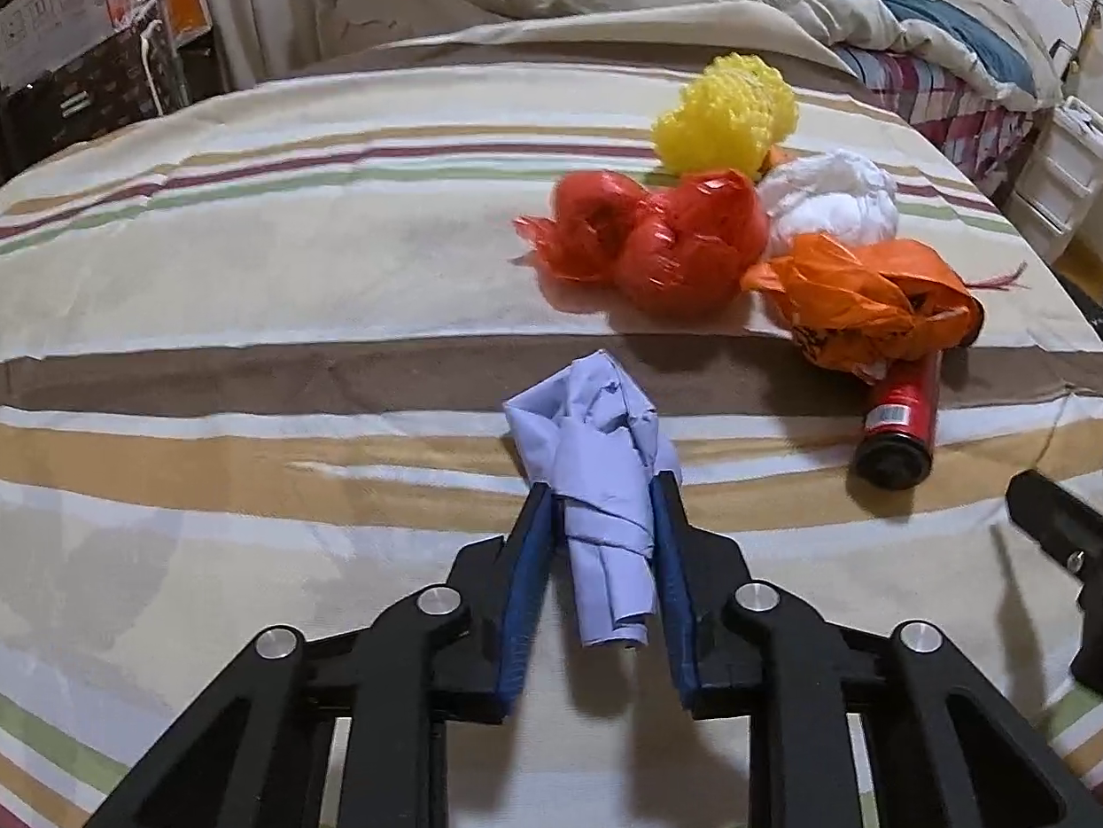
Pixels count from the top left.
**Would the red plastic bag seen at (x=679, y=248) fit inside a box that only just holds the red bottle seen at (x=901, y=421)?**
no

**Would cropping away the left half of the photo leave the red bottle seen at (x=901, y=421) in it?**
yes

